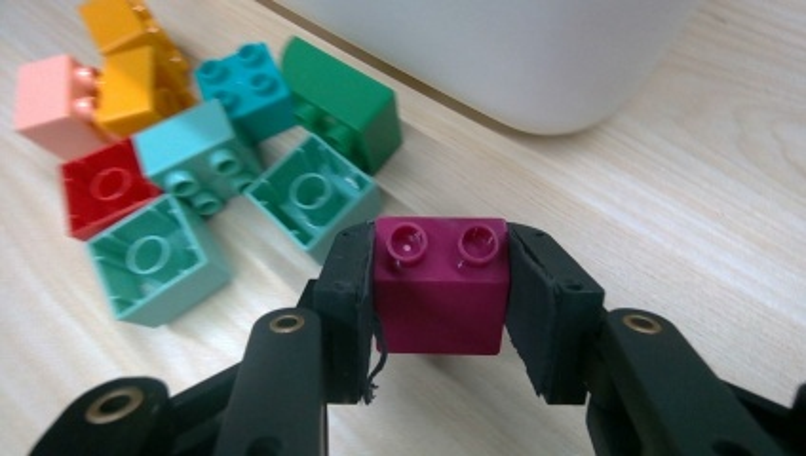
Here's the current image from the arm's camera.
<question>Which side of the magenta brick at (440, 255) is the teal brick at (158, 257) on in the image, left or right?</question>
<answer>left</answer>
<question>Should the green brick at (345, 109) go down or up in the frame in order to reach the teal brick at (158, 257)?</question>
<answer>down</answer>
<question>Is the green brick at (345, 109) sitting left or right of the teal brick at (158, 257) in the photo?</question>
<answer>right</answer>
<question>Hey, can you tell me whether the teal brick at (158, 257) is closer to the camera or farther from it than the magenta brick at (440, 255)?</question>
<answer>farther</answer>
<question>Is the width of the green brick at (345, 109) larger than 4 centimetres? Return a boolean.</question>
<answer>false</answer>
